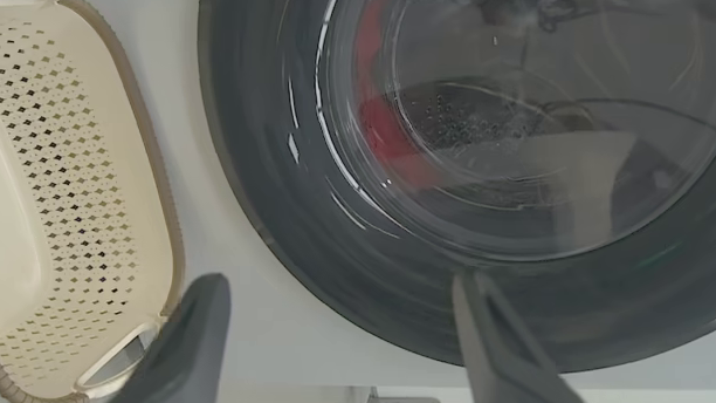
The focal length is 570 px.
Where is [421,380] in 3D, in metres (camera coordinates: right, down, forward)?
(0.060, 0.170, 0.538)

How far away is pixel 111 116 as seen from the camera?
1.524 feet

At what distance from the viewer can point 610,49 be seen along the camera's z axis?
442 mm

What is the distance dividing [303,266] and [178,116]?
0.532ft

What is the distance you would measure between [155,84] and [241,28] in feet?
0.306

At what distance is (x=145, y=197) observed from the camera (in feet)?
1.598

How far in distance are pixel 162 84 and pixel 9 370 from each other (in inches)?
10.16

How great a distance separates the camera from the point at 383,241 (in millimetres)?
504

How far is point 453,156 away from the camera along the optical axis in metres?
0.508

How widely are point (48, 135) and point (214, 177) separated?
14.3 cm

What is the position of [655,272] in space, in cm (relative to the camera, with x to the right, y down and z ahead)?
(22.9, 5.5, 44.5)

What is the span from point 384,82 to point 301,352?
0.874 feet

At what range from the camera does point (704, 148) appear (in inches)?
17.09

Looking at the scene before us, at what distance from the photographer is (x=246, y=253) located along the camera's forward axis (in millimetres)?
511

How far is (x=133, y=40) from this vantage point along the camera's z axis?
44.8cm

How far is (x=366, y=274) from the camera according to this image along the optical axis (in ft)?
1.601

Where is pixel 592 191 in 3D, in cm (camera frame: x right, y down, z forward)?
(18.9, -0.8, 46.8)

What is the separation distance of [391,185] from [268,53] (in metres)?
0.158
